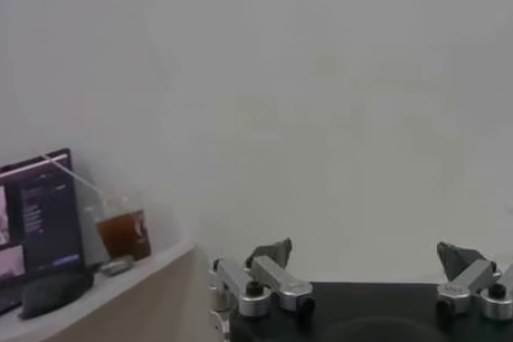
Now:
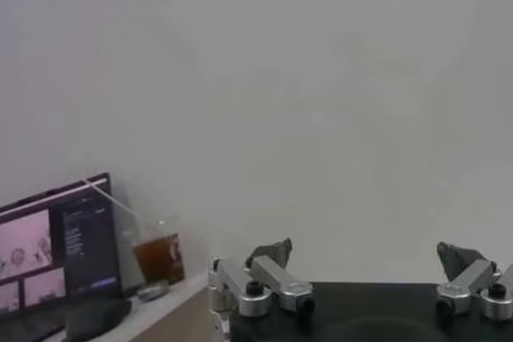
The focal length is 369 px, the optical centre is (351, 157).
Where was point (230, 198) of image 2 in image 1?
[197, 174]
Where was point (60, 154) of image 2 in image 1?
[16, 129]
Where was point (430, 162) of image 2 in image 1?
[396, 140]
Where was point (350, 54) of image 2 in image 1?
[318, 31]
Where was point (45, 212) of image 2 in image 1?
[0, 189]
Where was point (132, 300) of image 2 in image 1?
[95, 275]
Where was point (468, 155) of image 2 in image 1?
[433, 134]
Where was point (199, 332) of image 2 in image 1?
[166, 308]
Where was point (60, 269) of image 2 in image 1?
[19, 247]
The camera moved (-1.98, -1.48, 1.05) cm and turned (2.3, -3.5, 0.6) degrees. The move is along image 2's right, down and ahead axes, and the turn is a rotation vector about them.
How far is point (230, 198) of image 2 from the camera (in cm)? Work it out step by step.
Same point in image 1: (197, 174)
Lens distortion: small
Without the rotation = (197, 174) rotated by (-2.3, 3.5, -0.6) degrees = (223, 190)
Disparity in y = 190 - 198 = -8 px, too small to triangulate
Estimated depth: about 74.8 cm
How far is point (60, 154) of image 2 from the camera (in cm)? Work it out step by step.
Same point in image 1: (16, 129)
Lens distortion: small
Without the rotation = (16, 129) rotated by (-2.3, 3.5, -0.6) degrees = (55, 148)
Disparity in y = 148 - 154 = -6 px, too small to triangulate
Estimated depth: about 81.1 cm
